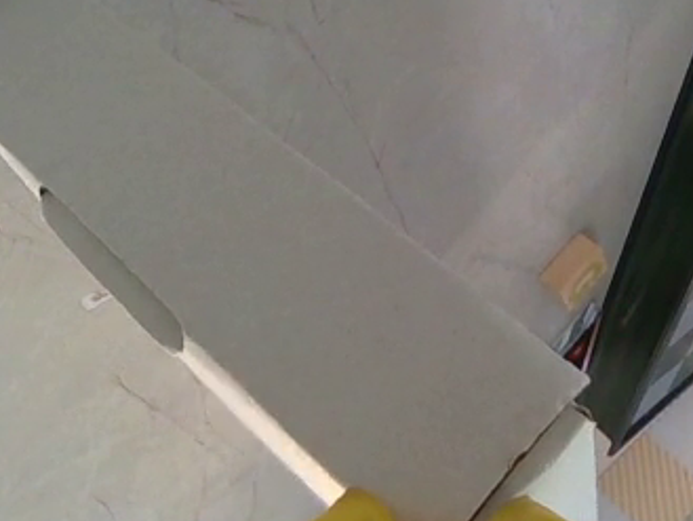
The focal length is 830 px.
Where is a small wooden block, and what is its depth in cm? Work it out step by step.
Pixel: (576, 268)
Endpoints: (556, 293), (598, 245)
Size in the image = √((598 − 556)² + (293 − 245)²) = 64 px
True size ≈ 3.1 cm
Distance = focal length × true size ÷ size in the image = 830 × 3.1 ÷ 64 = 40.2 cm
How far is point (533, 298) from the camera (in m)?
0.41
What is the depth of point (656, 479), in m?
0.87
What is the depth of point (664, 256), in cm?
44.5
